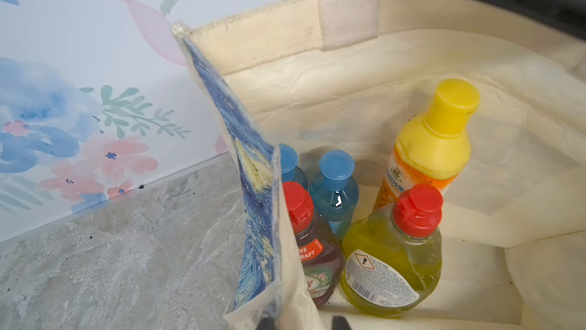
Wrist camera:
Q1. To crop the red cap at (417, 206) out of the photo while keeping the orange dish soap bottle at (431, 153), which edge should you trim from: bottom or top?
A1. bottom

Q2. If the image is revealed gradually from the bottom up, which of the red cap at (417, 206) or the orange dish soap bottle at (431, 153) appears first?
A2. the red cap

